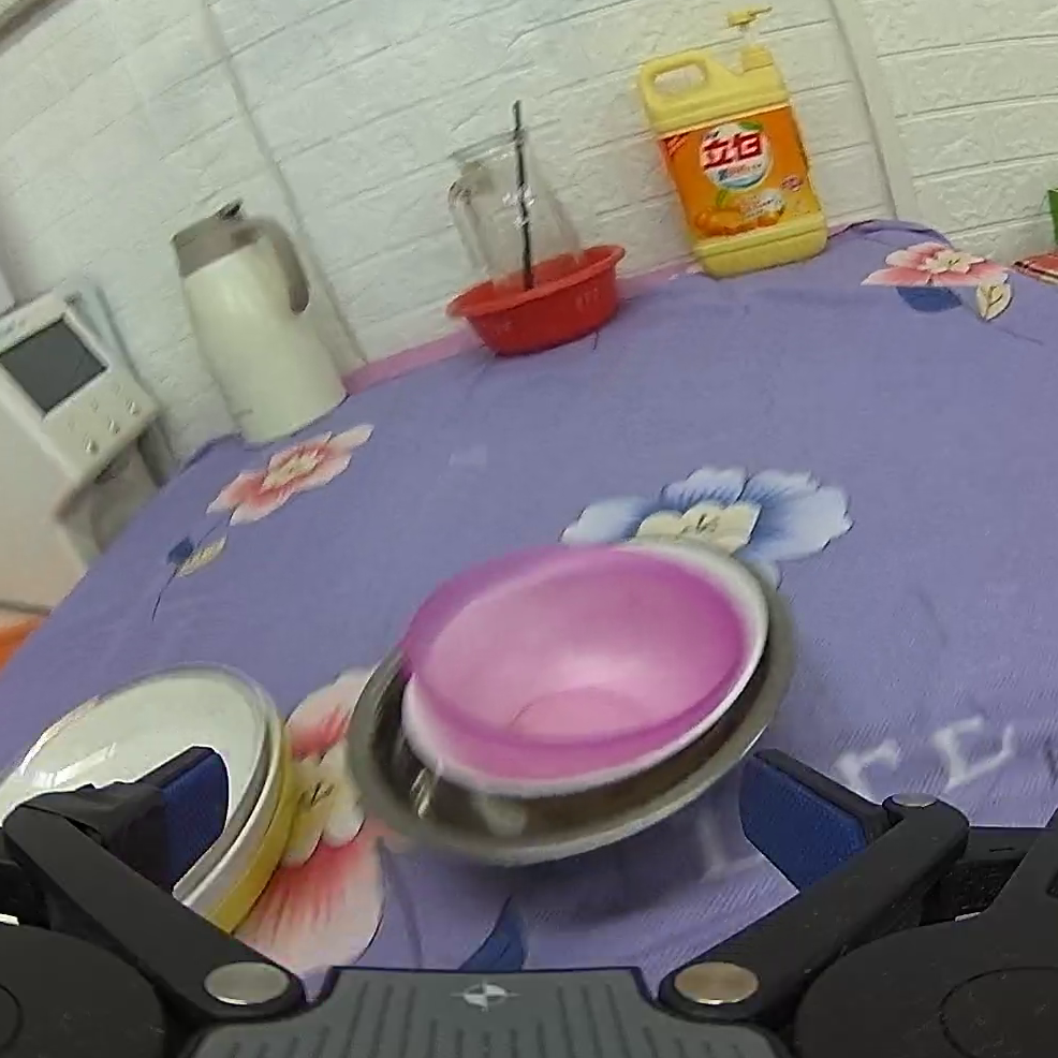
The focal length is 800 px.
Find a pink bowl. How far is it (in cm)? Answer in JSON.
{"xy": [561, 663], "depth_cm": 28.0}
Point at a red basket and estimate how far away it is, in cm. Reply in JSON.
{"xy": [568, 305], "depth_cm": 71.7}
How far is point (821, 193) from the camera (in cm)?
79.6
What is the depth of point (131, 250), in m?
0.89
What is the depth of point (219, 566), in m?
0.57
